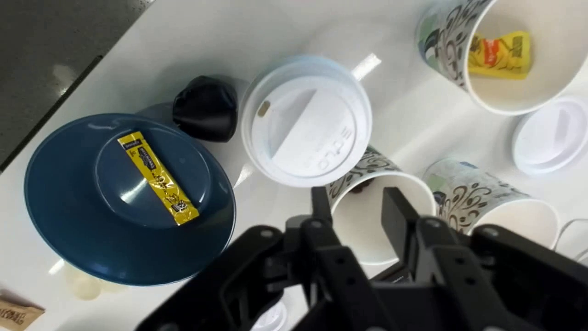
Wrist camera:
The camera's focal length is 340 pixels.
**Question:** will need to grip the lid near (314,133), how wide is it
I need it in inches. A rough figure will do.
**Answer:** 3 in.

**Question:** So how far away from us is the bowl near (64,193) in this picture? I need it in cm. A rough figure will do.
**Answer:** 31 cm.

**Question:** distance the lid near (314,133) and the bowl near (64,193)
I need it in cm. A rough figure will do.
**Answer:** 25 cm.

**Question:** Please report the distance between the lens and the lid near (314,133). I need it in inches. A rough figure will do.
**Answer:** 9 in.

